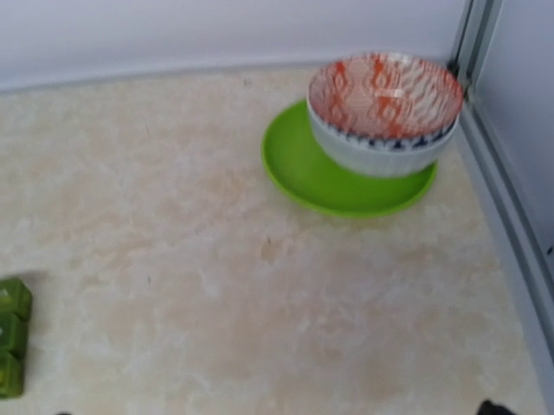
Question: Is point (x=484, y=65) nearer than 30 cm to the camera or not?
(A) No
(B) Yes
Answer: (A)

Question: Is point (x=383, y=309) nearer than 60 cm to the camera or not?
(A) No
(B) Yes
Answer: (B)

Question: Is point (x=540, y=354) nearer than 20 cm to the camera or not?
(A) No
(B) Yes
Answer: (A)

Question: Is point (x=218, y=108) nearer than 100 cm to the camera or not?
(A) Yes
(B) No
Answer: (A)

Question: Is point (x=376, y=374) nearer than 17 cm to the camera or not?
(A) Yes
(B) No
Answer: (B)

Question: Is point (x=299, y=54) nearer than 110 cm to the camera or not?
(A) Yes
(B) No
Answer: (A)

